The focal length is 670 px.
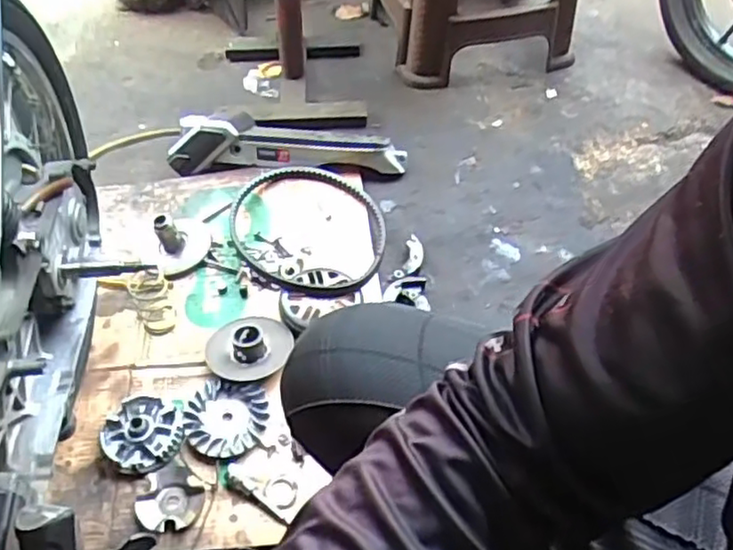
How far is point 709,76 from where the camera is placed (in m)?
1.295

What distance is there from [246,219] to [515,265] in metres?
0.428

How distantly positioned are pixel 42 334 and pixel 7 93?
30.6 centimetres

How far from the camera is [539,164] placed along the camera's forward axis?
3.815 ft

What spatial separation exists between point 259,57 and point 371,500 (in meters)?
1.213

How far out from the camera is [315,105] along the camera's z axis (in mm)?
1230

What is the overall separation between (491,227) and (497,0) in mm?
638

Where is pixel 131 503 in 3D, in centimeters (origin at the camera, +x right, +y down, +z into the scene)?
(-27.7, 26.8, 78.3)

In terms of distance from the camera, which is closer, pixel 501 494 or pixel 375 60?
pixel 501 494

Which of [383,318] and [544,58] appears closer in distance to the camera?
[383,318]

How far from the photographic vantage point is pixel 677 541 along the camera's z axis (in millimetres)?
474

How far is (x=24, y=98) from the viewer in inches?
31.64

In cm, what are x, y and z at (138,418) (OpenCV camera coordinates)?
(-28.8, 18.1, 83.4)

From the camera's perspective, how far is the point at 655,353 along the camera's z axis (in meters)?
0.283

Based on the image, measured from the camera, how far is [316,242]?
40.87 inches

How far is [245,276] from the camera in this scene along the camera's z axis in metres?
0.997

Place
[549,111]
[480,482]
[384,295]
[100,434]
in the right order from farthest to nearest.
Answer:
[549,111], [384,295], [100,434], [480,482]

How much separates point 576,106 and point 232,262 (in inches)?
27.95

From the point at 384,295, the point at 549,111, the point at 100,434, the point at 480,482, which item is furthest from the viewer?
the point at 549,111

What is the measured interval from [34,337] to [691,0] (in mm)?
1281

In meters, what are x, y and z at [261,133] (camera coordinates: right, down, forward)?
(-0.183, -0.248, 1.140)

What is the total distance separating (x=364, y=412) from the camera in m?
0.446

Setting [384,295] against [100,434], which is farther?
[384,295]
